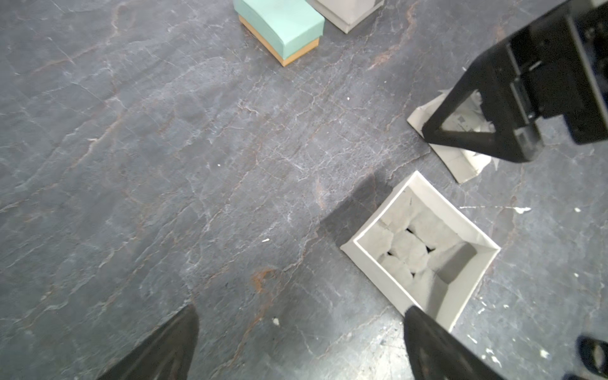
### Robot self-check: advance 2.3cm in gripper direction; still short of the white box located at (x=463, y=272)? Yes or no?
yes

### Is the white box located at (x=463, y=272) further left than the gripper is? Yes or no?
no

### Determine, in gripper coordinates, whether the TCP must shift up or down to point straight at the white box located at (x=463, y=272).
down

